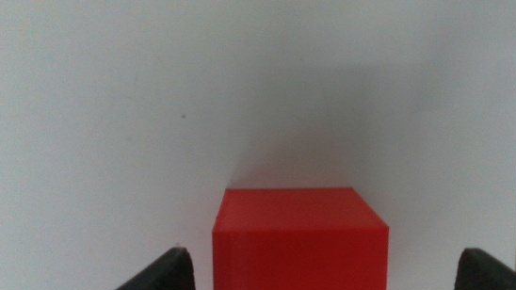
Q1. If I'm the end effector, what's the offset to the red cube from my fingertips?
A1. left: 7 millimetres, then up: 5 millimetres, then forward: 4 millimetres

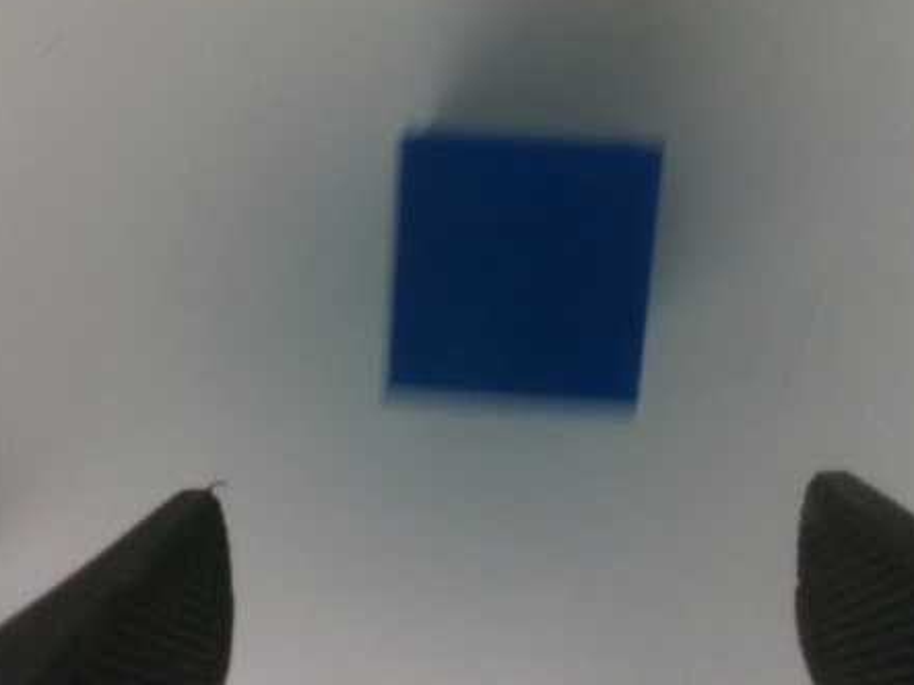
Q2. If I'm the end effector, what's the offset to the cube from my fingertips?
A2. right: 4 millimetres, then up: 18 millimetres, then forward: 62 millimetres

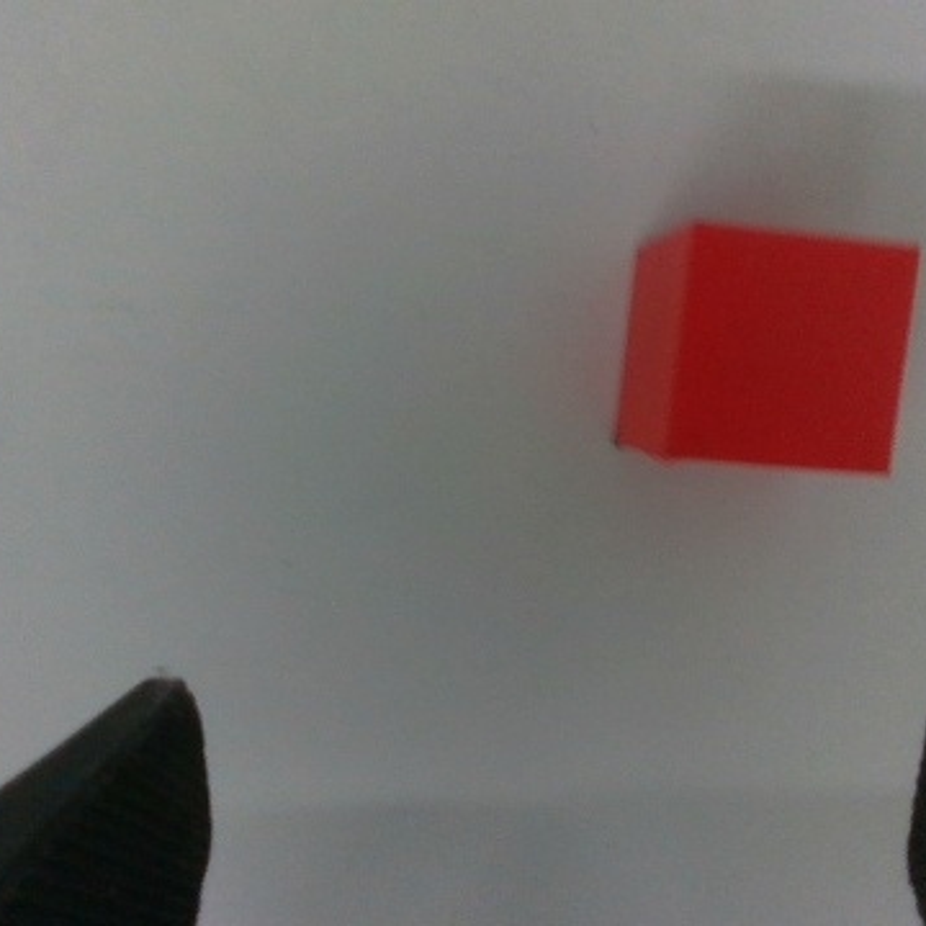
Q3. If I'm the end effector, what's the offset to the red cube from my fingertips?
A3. right: 48 millimetres, then up: 9 millimetres, then forward: 133 millimetres

